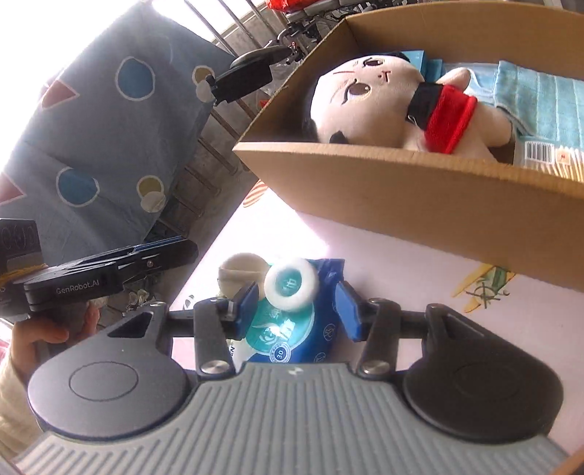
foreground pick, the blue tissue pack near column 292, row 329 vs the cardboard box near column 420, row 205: cardboard box
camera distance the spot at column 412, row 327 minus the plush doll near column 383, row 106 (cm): -14
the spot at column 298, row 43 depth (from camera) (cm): 106
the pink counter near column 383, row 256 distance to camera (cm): 27
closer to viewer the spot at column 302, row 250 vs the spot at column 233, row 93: spot at column 302, row 250
